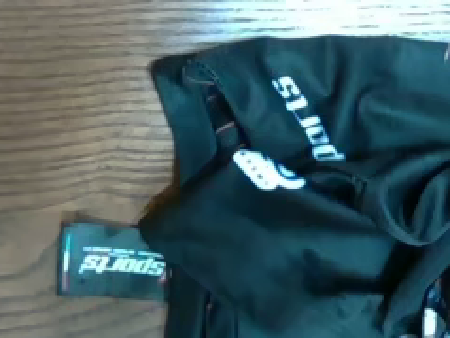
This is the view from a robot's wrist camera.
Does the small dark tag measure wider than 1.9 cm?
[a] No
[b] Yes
[b]
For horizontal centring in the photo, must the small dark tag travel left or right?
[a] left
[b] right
[b]
